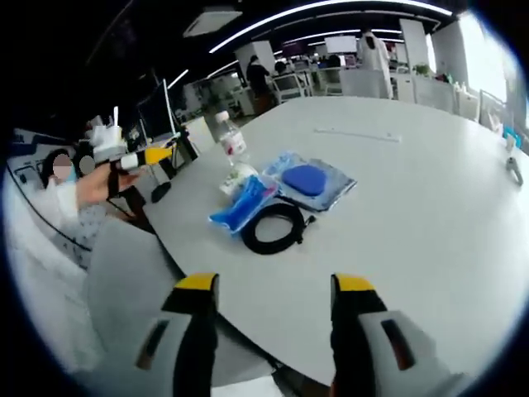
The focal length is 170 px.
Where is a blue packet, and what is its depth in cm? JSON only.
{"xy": [259, 189], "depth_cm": 34.1}
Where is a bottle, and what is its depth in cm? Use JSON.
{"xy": [232, 141], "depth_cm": 41.2}
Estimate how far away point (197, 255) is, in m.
0.30
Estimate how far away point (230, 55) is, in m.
4.04
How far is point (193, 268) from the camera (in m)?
0.28
